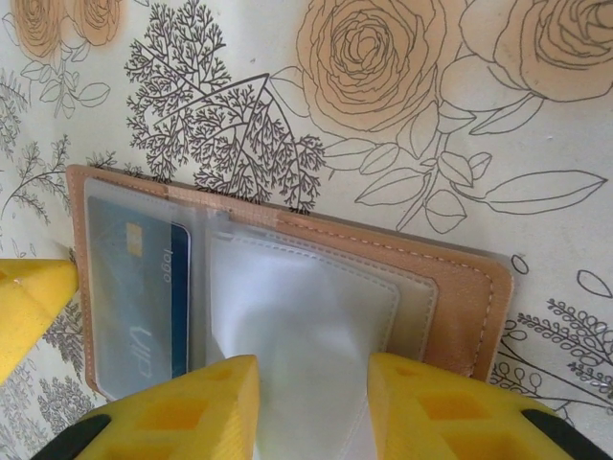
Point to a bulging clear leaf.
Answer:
(306, 326)

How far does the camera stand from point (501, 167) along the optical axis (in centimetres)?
7.7

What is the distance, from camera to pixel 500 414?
0.062m

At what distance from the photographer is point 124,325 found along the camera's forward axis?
0.143m

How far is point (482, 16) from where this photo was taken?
74 mm

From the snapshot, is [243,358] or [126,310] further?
[126,310]

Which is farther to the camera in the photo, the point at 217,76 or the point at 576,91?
the point at 217,76

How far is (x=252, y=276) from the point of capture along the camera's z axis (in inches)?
4.35

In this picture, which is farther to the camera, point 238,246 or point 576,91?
point 238,246

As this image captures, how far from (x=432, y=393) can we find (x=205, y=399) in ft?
0.141

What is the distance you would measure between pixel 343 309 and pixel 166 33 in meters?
0.101

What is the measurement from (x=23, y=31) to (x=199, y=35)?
0.104 m

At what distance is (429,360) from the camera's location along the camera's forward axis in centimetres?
9.1

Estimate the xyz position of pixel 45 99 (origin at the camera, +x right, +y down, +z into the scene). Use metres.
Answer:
(-0.113, -0.056, 0.159)

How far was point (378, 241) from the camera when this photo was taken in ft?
0.303

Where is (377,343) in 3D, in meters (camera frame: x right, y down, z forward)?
(0.018, 0.029, 0.096)

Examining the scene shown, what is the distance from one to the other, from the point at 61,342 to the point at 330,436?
0.526ft

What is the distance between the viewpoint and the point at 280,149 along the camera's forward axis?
0.341 ft
